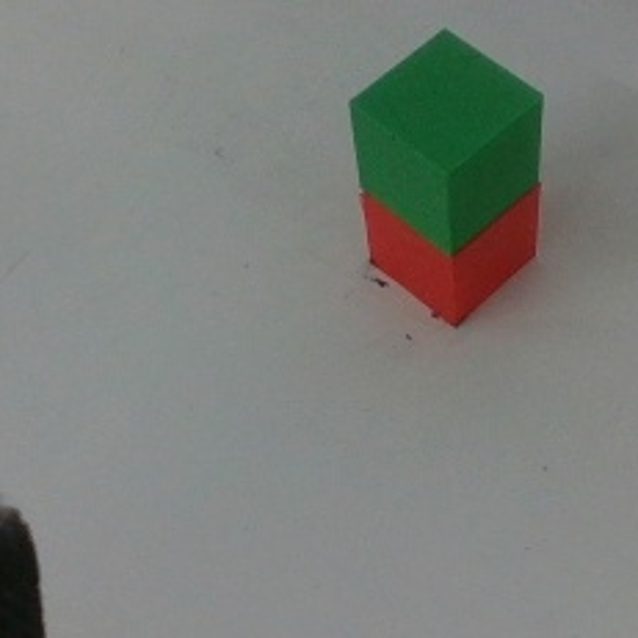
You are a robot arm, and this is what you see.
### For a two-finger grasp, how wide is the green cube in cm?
Approximately 6.8cm

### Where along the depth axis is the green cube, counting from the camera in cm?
Approximately 43.6cm

